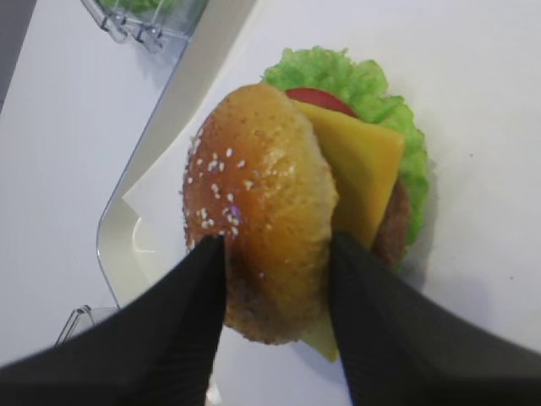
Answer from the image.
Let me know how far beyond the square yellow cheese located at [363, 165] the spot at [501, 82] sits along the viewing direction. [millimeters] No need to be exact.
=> by 23 millimeters
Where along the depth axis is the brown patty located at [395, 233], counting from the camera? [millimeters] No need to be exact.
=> It's 146 millimeters away.
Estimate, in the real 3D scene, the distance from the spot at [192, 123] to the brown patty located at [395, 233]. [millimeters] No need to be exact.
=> Just about 185 millimeters.
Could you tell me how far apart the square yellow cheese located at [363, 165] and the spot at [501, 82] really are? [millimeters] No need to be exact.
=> Roughly 73 millimeters in a straight line.
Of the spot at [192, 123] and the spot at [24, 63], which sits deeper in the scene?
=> The spot at [24, 63] sits farther back.
